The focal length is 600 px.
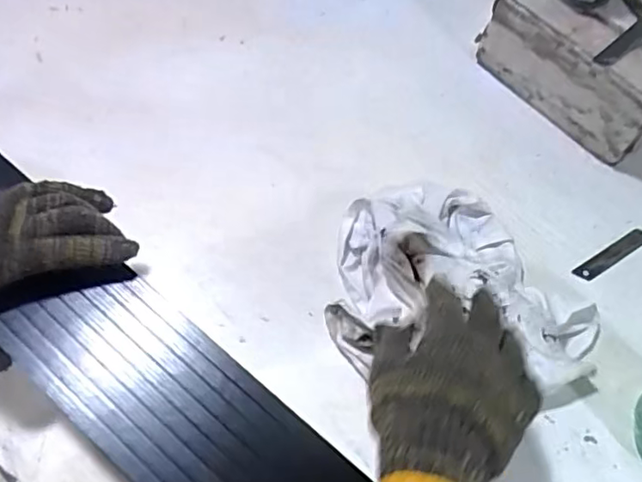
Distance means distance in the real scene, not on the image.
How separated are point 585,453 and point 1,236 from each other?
1.593ft

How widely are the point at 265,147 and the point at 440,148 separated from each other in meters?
0.19

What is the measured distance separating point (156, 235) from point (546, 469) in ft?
1.31

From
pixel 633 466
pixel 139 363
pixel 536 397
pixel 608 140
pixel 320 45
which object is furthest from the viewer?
pixel 320 45

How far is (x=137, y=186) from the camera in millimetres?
620

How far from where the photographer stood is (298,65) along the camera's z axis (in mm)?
703

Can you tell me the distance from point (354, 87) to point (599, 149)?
0.28 m

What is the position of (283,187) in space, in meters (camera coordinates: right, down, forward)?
(-0.040, -0.056, 0.630)

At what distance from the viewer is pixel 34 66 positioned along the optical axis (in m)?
0.67

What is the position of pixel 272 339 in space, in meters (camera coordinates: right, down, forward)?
(-0.043, 0.087, 0.544)

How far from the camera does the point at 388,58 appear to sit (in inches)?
27.96

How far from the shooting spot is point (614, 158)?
629 millimetres

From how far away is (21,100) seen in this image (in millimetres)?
653

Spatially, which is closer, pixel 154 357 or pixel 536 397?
pixel 536 397

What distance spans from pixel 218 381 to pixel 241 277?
0.16 m

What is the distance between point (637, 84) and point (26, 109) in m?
0.63

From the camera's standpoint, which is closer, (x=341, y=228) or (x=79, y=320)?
(x=79, y=320)

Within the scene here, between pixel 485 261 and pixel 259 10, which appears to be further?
pixel 259 10

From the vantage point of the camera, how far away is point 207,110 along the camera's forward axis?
67.0 centimetres

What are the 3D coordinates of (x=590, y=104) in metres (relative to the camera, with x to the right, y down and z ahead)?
(0.278, -0.142, 0.611)

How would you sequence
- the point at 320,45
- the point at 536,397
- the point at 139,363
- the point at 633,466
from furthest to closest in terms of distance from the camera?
the point at 320,45 > the point at 633,466 > the point at 139,363 > the point at 536,397

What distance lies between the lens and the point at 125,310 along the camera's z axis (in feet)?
1.47

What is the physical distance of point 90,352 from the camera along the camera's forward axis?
0.43m
